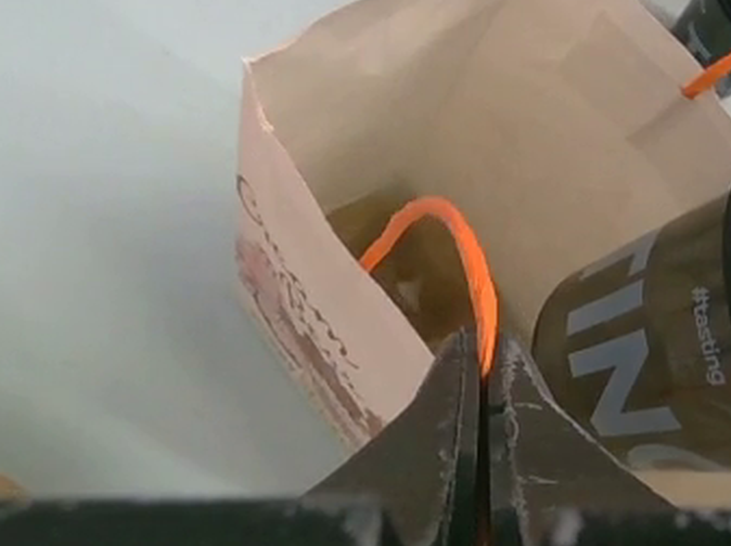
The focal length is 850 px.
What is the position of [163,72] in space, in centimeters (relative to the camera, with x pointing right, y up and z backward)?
(-11.7, 11.9, -52.2)

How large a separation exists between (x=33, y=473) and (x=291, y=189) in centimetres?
27.9

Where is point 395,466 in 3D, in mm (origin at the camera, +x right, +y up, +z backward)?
(3, -20, -90)

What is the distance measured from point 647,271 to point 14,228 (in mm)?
371

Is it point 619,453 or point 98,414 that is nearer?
point 619,453

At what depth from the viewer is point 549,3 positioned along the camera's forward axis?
0.286 metres

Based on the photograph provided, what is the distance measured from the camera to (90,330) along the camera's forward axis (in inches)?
18.61

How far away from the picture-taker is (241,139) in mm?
260

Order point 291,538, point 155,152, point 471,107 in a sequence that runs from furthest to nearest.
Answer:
point 155,152, point 471,107, point 291,538

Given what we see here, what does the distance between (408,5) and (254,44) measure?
0.284 meters

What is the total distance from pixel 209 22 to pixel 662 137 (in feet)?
1.113

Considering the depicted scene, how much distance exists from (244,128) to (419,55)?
0.264ft

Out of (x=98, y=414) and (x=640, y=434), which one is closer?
(x=640, y=434)

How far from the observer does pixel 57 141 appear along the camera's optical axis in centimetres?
49.9

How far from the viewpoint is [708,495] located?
0.284 metres

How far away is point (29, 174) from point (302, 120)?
26.0cm

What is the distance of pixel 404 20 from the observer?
27.5cm

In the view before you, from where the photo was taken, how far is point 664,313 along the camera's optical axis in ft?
0.677

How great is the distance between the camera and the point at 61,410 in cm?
45.9

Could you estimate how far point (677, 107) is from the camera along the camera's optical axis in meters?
0.269

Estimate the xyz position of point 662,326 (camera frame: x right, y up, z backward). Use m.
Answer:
(0.075, -0.014, -0.207)

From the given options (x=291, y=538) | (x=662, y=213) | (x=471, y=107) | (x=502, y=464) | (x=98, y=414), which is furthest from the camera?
(x=98, y=414)

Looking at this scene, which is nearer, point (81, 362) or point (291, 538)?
point (291, 538)
